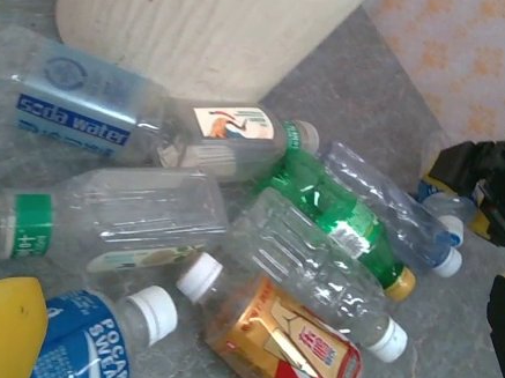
Robot gripper question: is the yellow cap seen at (398, 291) more than 76 centimeters from the fingertips in a straight line? True or false?
Answer: false
Are the fingertips left or right of the blue-labelled bottle seen at (34, 83) from this viewpoint?
Answer: right
is the robot hand on the right or left of the green bottle seen at (301, 180) in this shot?
Answer: left
From the blue label seen at (82, 367) to the green bottle seen at (301, 180): what is the 3D move in camera-relative left/right, up/down and forward/back? In cm, please.
Answer: right by 11.8 centimeters / up by 6.8 centimeters / forward by 17.5 centimeters
To drag the green bottle seen at (301, 180) across to the blue-labelled bottle seen at (34, 83), does it go up or down in the image?
Answer: up
Would the fingertips end up short of the blue-labelled bottle seen at (34, 83) if the gripper moved forward exactly 8.5 centimeters? True or false?
Answer: true
